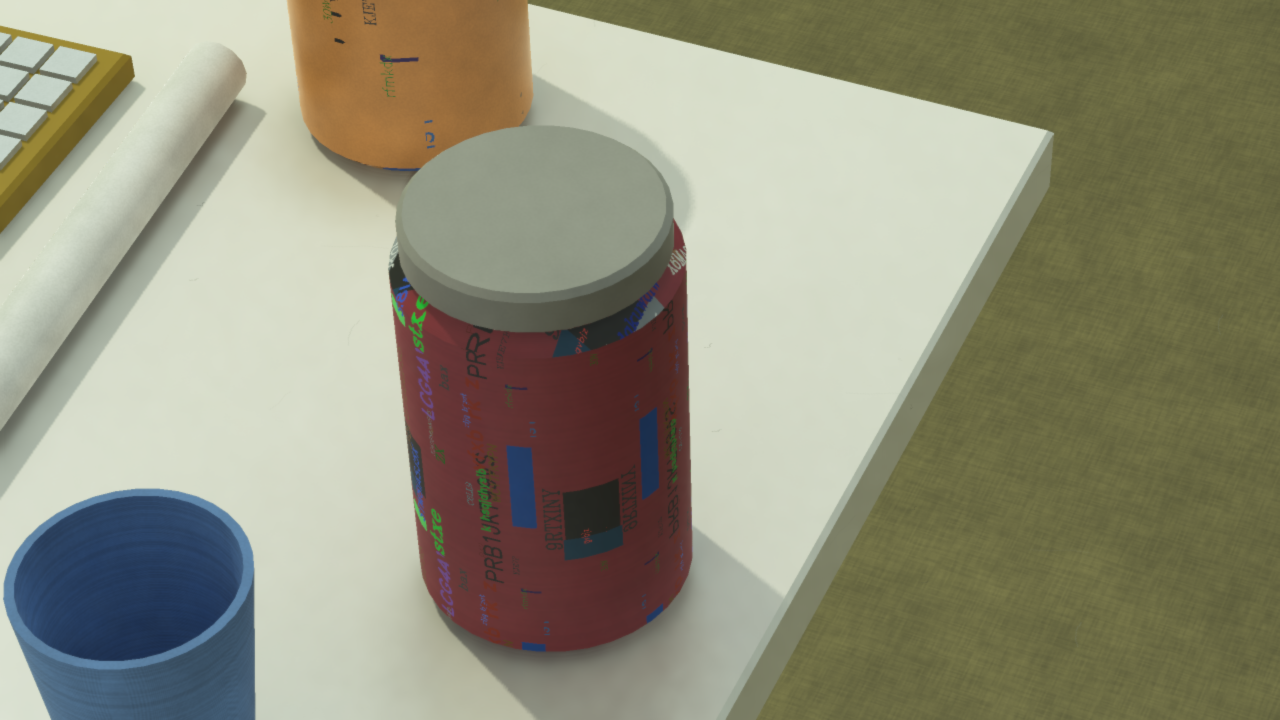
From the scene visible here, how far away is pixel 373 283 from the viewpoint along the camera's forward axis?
107.5 cm

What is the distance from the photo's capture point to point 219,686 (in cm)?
83.4

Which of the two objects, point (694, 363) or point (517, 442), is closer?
point (517, 442)

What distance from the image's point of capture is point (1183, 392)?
199.2cm

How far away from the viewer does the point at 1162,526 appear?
190.0 centimetres

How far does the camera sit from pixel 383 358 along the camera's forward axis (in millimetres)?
1045

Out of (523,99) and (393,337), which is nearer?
(393,337)

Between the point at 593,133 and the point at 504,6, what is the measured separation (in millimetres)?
209

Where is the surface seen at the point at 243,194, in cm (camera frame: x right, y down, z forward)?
(-14.8, -6.2, 111.5)

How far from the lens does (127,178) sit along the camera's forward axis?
1.084m

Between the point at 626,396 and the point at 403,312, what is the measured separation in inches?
2.73

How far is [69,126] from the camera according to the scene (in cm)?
112.9

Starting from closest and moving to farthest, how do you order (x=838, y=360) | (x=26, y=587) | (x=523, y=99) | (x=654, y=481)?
(x=26, y=587) < (x=654, y=481) < (x=838, y=360) < (x=523, y=99)

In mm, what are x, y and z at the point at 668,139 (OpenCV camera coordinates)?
(11, -84, 1133)

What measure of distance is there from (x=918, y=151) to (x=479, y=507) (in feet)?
0.987

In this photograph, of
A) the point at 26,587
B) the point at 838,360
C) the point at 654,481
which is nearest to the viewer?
the point at 26,587

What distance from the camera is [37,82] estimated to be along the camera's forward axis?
1.142 m

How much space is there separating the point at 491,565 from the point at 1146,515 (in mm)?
1063

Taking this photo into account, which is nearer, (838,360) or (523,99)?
(838,360)

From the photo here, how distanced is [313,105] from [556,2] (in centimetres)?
124.2

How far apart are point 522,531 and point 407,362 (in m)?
0.063

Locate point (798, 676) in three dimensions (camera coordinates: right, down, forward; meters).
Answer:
(0.096, 0.193, 1.814)

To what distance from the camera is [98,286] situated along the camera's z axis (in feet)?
3.480
